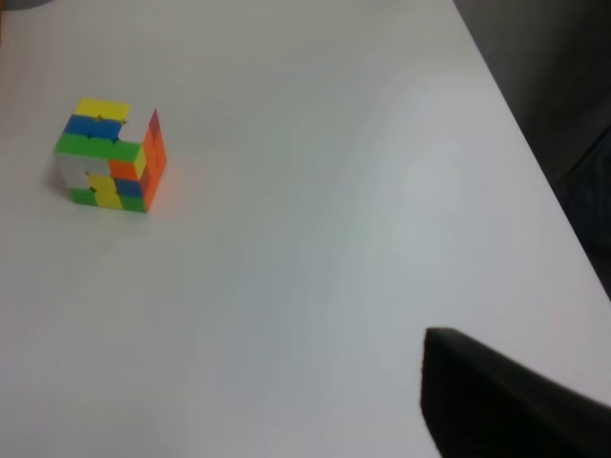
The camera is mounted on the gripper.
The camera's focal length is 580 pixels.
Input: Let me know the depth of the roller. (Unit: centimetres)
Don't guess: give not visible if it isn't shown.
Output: not visible
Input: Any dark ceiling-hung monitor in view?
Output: no
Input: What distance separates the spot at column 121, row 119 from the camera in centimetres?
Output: 33.8
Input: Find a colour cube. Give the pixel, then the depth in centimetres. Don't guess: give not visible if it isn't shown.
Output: column 110, row 156, 32.4 centimeters
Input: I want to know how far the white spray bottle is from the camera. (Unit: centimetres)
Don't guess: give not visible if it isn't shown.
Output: not visible
